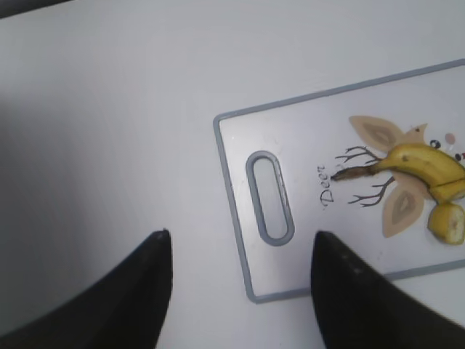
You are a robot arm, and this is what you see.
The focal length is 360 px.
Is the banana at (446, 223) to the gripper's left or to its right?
Right.
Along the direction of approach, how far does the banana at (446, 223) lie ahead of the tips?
Approx. 0.22 metres.
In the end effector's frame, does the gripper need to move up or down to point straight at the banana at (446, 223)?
Down.
